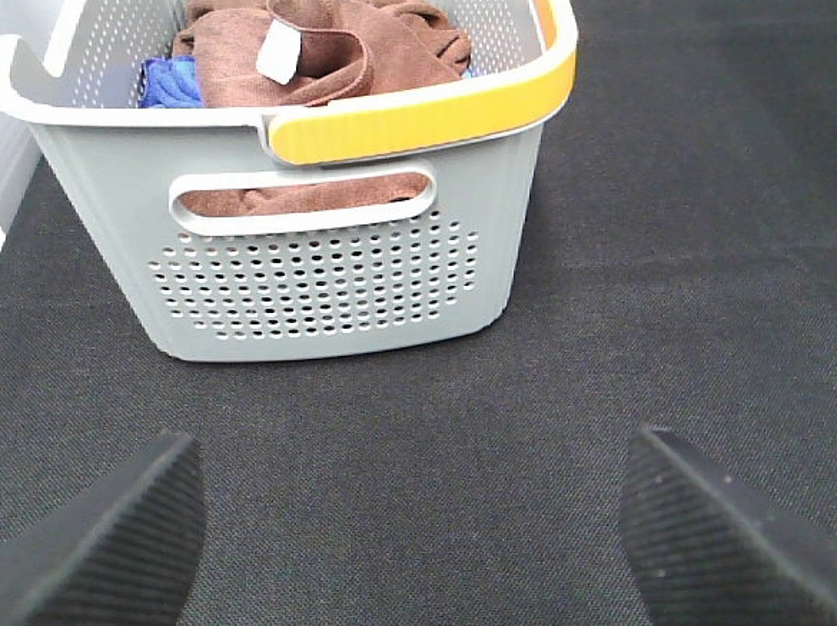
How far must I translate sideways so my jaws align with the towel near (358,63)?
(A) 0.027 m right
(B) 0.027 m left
B

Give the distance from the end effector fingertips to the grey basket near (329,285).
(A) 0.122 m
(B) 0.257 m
B

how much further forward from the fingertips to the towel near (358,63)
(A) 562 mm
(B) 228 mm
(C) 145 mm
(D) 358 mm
D

